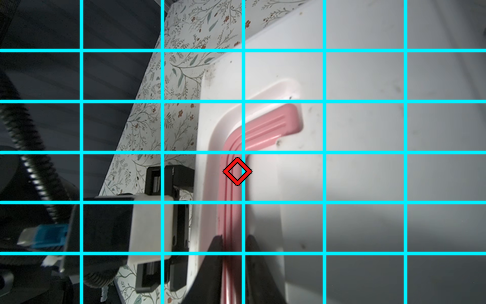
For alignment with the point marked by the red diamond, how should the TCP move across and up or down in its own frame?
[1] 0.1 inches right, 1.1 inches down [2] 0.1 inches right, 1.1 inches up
[2] 0.1 inches right, 1.1 inches up
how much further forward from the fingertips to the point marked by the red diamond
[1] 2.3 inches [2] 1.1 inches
[2] 1.1 inches
